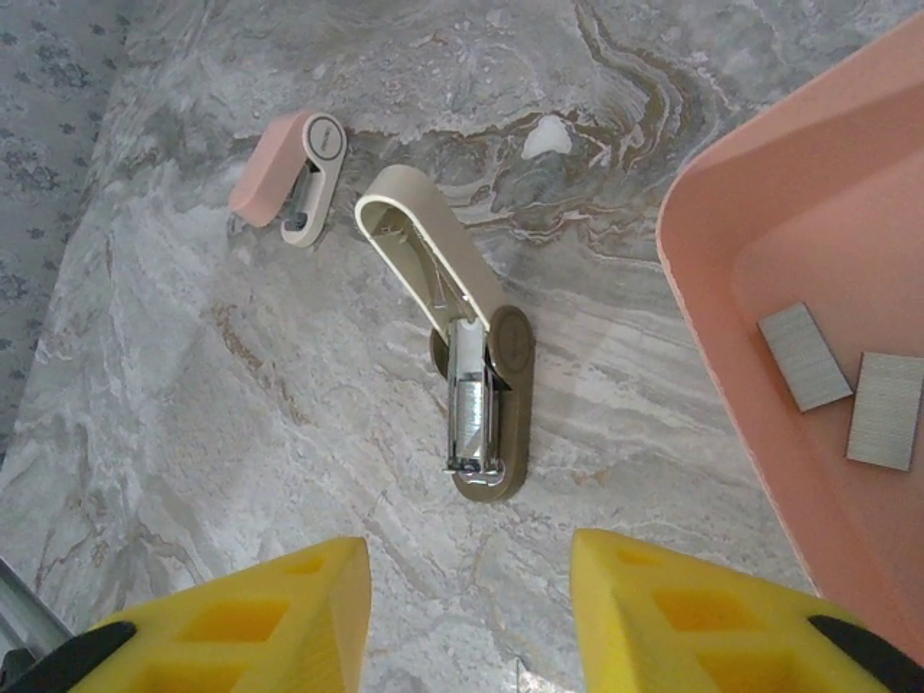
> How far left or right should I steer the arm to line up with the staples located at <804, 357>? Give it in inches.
About 3.4 in to the right, I think.
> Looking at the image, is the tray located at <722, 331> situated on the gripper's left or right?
Right.
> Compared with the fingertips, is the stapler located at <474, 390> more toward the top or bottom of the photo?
The stapler located at <474, 390> is closer to the top edge than the fingertips.
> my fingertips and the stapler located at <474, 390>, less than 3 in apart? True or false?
False
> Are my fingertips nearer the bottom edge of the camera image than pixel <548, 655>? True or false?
False.
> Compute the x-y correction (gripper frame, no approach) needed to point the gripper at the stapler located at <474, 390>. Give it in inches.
Move the gripper 0.1 in to the right and 0.9 in down.
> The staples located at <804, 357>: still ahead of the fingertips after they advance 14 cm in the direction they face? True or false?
False
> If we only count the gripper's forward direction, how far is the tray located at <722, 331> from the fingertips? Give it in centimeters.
5.6 cm more.
